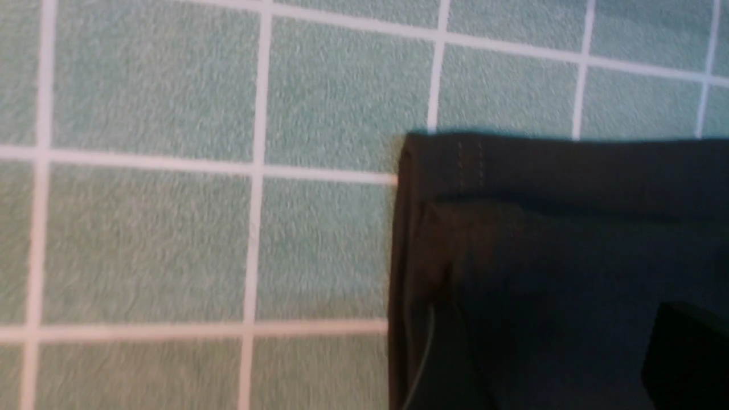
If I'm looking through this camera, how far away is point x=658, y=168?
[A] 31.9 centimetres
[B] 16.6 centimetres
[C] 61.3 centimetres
[B]
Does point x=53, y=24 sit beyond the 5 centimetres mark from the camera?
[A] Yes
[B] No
[A]
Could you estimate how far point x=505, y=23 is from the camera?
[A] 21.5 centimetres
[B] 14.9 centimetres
[B]
